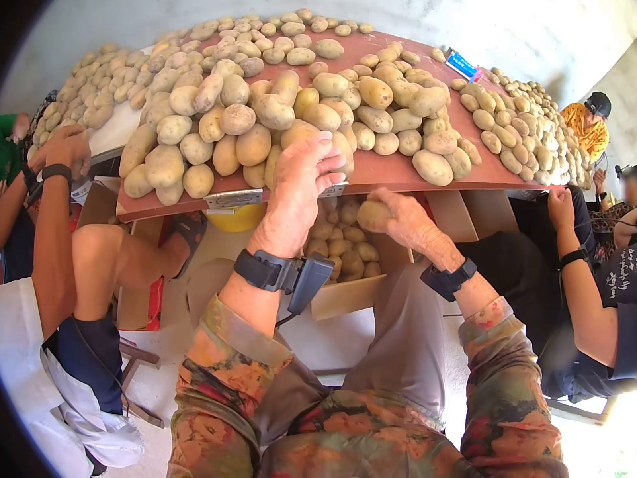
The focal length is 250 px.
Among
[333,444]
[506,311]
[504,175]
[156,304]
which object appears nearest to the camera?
[333,444]

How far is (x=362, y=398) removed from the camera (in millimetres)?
338

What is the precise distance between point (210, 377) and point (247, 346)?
0.056 metres

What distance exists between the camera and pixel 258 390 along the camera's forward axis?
0.247 meters

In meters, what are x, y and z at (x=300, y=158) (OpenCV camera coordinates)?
(-0.020, -0.083, 0.245)

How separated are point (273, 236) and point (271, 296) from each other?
0.207ft

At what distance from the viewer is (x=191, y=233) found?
736 mm

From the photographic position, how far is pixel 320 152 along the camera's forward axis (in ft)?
0.864

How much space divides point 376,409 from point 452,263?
0.827 ft

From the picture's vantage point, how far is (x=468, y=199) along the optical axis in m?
0.834

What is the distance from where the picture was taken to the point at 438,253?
31.0 cm

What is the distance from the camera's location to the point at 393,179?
1.501ft

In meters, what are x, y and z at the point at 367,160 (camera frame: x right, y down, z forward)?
(0.096, -0.157, 0.464)

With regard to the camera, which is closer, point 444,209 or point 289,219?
point 289,219

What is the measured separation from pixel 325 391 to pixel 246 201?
36.7 cm

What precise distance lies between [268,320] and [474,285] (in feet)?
0.877

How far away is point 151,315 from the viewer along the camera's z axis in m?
0.614

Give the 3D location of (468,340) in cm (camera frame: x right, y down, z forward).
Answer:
(21.7, 15.3, 29.1)

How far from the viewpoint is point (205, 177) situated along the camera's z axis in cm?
34.7

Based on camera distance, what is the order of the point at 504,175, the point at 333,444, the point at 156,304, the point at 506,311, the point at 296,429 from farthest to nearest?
the point at 156,304 > the point at 504,175 > the point at 296,429 > the point at 506,311 > the point at 333,444

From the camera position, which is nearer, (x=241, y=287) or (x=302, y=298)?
(x=241, y=287)

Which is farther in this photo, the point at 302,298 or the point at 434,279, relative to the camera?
the point at 434,279

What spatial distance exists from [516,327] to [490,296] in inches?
2.45
